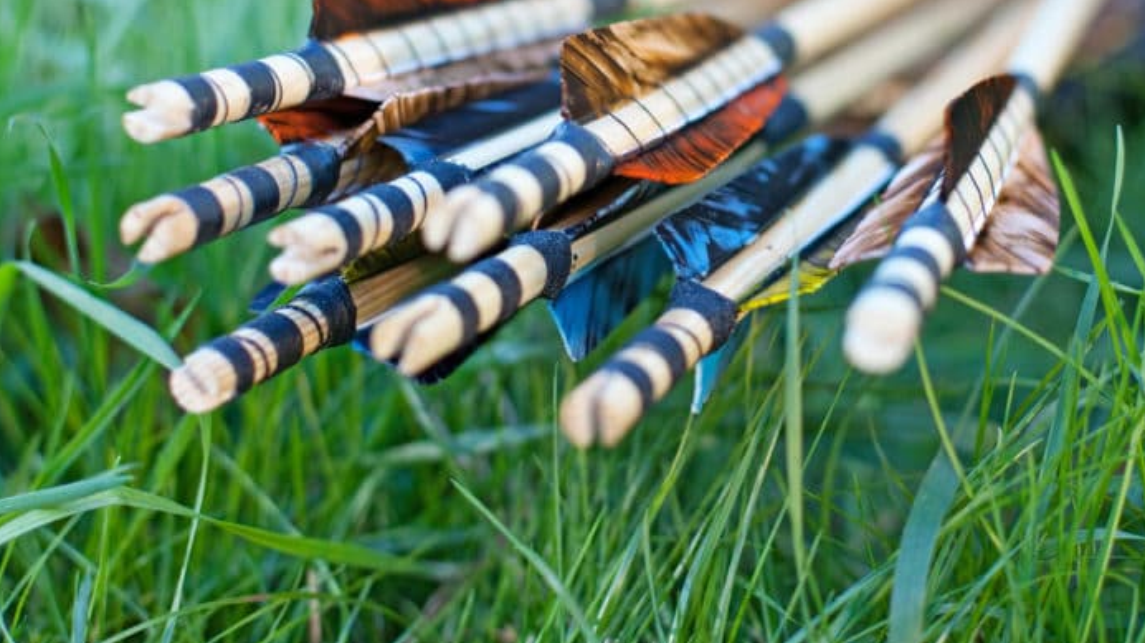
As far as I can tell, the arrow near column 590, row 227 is 47cm from the camera.
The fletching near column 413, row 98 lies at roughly 48cm from the camera.
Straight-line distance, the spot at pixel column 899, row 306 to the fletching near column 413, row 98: 14cm.
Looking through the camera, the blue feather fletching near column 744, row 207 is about 48cm away.
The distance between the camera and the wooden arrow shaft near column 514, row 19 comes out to 53cm.
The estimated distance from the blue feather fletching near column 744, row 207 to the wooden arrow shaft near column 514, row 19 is 9cm.
